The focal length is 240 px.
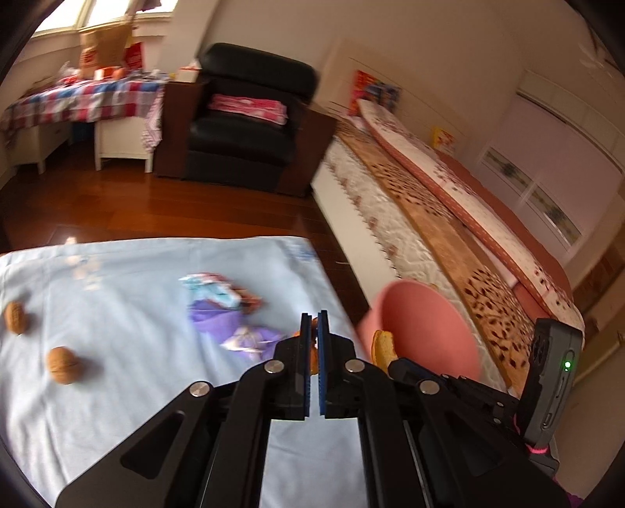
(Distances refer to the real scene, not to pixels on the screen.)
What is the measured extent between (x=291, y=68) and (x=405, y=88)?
0.951m

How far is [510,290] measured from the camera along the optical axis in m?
0.609

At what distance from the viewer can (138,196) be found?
0.940m

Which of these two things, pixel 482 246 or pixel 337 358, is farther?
pixel 482 246

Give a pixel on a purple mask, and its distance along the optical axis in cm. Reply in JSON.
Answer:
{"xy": [231, 324], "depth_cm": 22.1}

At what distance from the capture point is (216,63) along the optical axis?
1.056m

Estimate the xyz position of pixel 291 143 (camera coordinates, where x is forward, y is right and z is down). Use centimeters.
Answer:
(118.3, -11.9, -61.0)

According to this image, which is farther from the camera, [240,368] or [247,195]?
[247,195]

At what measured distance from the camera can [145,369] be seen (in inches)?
6.74

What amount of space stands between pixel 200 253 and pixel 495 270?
0.865 m

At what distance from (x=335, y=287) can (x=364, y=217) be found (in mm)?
332

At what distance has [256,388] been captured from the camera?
66 millimetres

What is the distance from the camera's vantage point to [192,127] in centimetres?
93.1

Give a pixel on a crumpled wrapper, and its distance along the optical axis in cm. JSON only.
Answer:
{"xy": [215, 289], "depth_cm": 24.6}

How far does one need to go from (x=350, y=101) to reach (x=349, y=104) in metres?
0.033

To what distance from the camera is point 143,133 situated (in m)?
0.849

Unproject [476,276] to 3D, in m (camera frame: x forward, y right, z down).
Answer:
(0.583, 0.475, 0.054)

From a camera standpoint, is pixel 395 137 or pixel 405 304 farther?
pixel 395 137

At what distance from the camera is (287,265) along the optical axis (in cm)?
32.6
